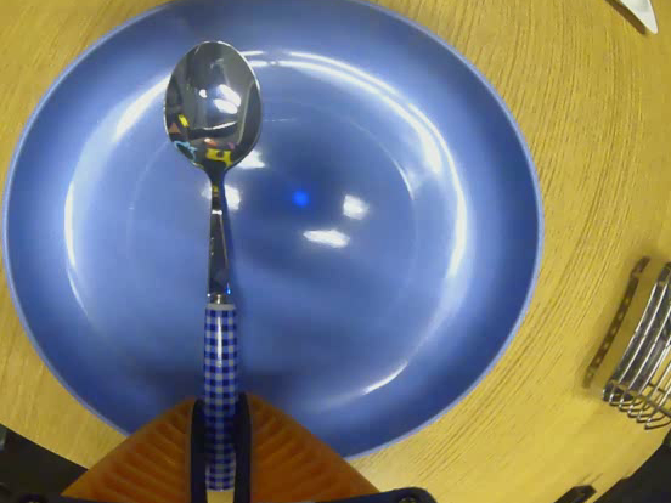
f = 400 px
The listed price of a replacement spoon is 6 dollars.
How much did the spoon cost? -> I can't tell that from the photo.
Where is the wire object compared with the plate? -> Next to it, on the right.
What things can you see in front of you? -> A spoon, a blue plate, a wire rack-like object and a wooden table.
How far is the blue-checked handle located at (221, 356) from where the picture was taken? A rough figure will do. Answer in a sentence. -> I'd estimate 0.13 metres.
The spot at pixel (372, 116) is how far from the camera? A rough figure will do. Answer in a sentence. -> I'd say 0.14 metres.
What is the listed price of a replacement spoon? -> 6 dollars.
